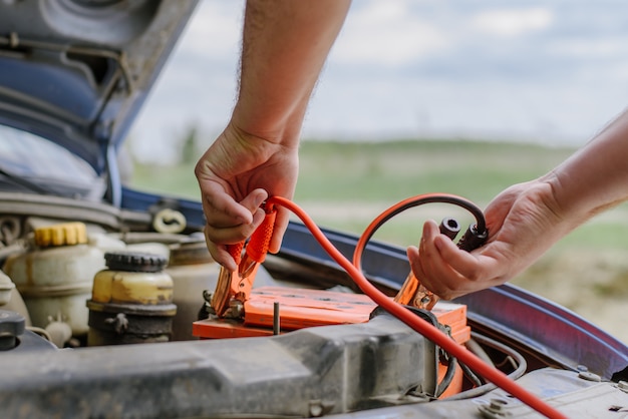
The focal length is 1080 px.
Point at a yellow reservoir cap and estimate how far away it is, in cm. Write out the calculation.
Location: (61, 235)
Edges: (35, 238), (86, 232)
Apparent size = √((86 − 35)² + (238 − 232)²) = 51 px
Physical size ≈ 5.7 cm
Distance = focal length × physical size / apparent size = 1080 × 5.7 / 51 = 120.7 cm
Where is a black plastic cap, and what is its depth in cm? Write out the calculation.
Location: (134, 262)
Edges: (104, 260), (165, 264)
Apparent size = √((165 − 104)² + (264 − 260)²) = 61 px
Physical size ≈ 5.9 cm
Distance = focal length × physical size / apparent size = 1080 × 5.9 / 61 = 104.5 cm
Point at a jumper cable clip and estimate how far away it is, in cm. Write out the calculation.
Location: (245, 270)
Edges: (220, 317), (273, 206)
Apparent size = √((273 − 220)² + (317 − 206)²) = 123 px
Physical size ≈ 10.9 cm
Distance = focal length × physical size / apparent size = 1080 × 10.9 / 123 = 95.7 cm
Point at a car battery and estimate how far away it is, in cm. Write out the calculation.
Location: (321, 315)
Edges: (197, 321), (469, 329)
Apparent size = √((469 − 197)² + (329 − 321)²) = 272 px
Physical size ≈ 23.9 cm
Distance = focal length × physical size / apparent size = 1080 × 23.9 / 272 = 94.9 cm
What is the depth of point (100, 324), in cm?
106.2
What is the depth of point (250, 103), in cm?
85.3
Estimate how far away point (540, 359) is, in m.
1.03
